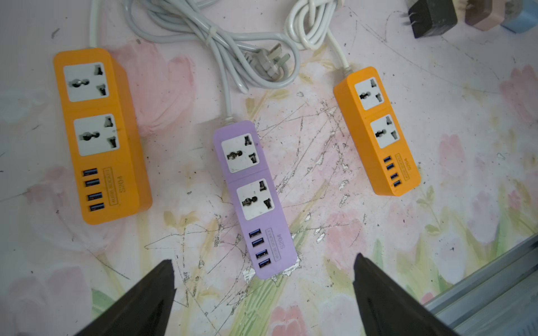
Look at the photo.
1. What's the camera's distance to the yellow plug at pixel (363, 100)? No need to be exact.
Roughly 24 cm.
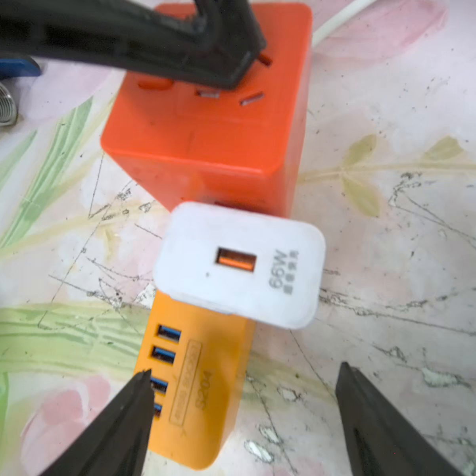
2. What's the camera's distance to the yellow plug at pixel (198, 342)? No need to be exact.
Roughly 11 cm.
